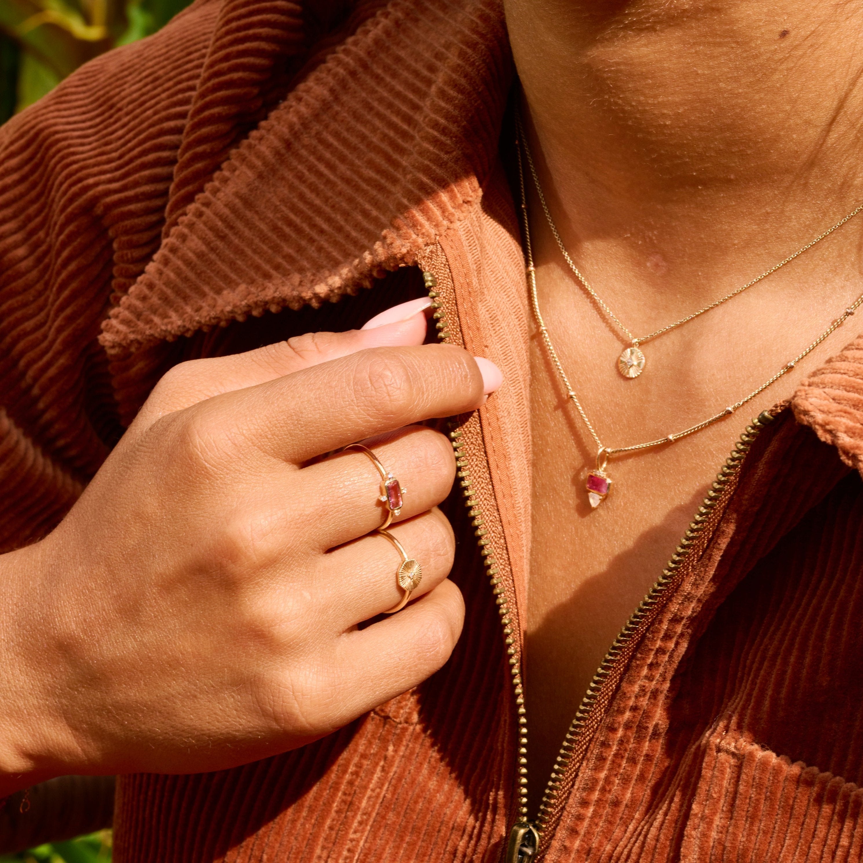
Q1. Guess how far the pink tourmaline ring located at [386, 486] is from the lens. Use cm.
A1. About 31.0 cm.

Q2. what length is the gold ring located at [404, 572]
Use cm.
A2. About 1.8 cm.

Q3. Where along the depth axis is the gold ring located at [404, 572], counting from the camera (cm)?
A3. About 31.6 cm.

